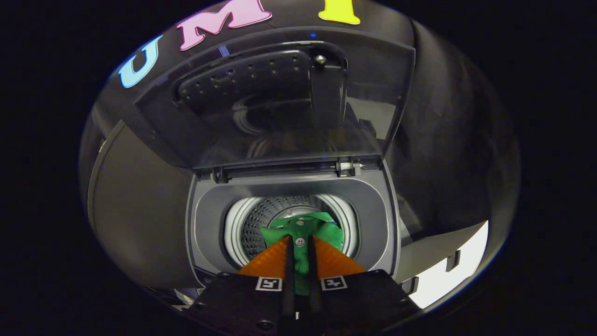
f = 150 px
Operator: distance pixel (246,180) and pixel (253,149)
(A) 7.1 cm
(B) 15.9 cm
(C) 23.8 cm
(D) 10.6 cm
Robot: A
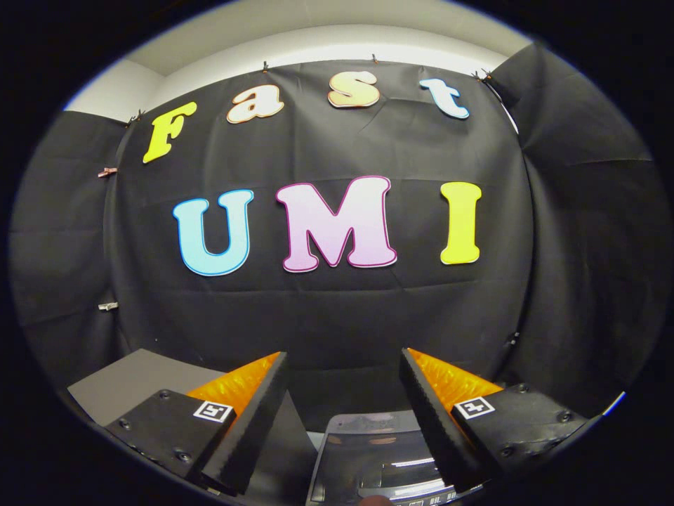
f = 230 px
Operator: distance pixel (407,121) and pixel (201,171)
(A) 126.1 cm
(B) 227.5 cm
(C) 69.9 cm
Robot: C
